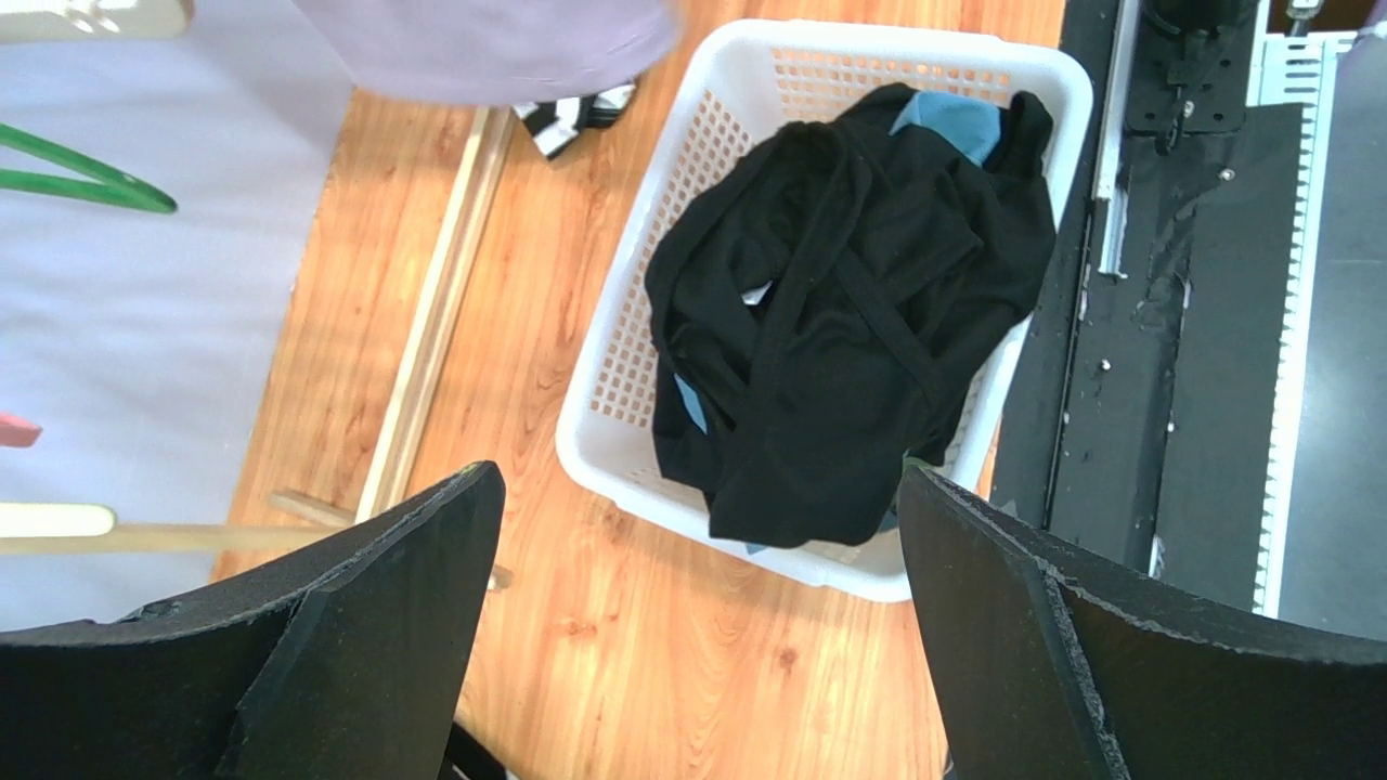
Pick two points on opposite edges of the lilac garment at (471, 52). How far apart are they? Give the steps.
True size: about 24.3 cm
Endpoints: (337, 52), (666, 52)
Apparent size = 666 - 337 = 329 px
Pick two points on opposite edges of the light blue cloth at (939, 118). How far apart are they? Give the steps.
True size: about 6.2 cm
Endpoints: (906, 106), (999, 139)
Apparent size = sqrt((999 - 906)^2 + (139 - 106)^2) = 99 px
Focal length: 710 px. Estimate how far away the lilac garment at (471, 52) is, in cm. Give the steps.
Distance = focal length * true size / apparent size = 710 * 24.3 / 329 = 52.4 cm
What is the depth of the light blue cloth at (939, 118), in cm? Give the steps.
Distance = focal length * true size / apparent size = 710 * 6.2 / 99 = 44.5 cm
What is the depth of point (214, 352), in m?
0.68
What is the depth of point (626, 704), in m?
0.54
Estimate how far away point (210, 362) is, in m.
0.68
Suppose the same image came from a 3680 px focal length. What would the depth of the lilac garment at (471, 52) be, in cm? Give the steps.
Distance = focal length * true size / apparent size = 3680 * 24.3 / 329 = 271.8 cm
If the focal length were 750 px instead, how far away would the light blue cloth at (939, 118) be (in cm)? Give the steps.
Distance = focal length * true size / apparent size = 750 * 6.2 / 99 = 47.0 cm
